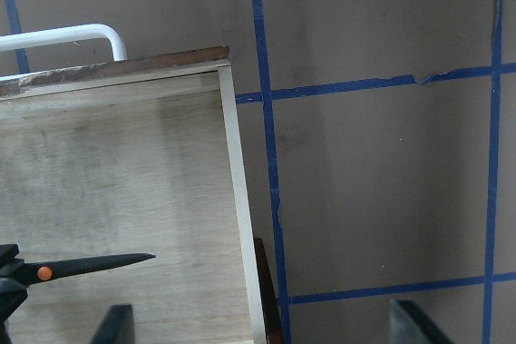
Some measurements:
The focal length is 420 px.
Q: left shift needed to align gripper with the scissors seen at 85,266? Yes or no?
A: Yes.
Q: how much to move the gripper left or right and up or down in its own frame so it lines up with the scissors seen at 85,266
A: Left: 0.115 metres, down: 0.034 metres.
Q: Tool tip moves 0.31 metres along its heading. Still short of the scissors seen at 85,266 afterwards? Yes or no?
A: No.
